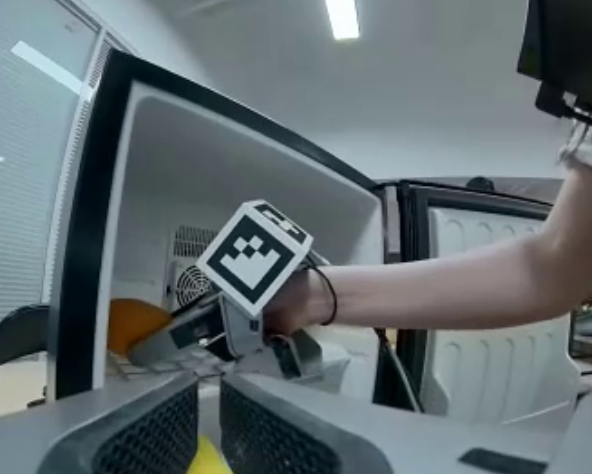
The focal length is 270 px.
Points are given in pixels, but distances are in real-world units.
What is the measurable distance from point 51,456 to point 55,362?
107mm

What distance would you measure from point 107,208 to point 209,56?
9.369 feet

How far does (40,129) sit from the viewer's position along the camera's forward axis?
2.582 feet

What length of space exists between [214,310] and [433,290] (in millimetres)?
196

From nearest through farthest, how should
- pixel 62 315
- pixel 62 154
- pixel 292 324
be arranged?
pixel 62 315
pixel 292 324
pixel 62 154

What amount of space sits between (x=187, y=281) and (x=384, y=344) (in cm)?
30.2

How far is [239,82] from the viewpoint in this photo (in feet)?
9.489

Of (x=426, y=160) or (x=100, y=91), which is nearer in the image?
(x=100, y=91)

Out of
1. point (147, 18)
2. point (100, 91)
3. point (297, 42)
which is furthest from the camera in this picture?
point (297, 42)

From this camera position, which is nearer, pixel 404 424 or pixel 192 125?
pixel 404 424

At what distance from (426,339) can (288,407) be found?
36.7 cm

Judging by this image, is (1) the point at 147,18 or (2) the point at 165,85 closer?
(2) the point at 165,85

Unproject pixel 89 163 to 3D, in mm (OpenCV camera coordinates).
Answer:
(-118, -45, 126)

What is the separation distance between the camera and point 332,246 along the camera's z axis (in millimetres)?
465

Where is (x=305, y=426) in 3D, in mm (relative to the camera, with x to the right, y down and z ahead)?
(5, 52, 69)

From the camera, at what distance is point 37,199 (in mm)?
795

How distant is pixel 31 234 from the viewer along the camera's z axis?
2.536 feet

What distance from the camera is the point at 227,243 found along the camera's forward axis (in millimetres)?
212

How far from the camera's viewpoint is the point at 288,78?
305.5cm

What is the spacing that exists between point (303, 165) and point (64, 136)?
1.278 metres

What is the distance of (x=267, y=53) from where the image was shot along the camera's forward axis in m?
2.667

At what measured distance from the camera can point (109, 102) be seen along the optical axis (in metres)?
0.137

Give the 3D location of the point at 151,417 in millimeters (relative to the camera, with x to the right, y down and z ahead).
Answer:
(-40, 56, 65)
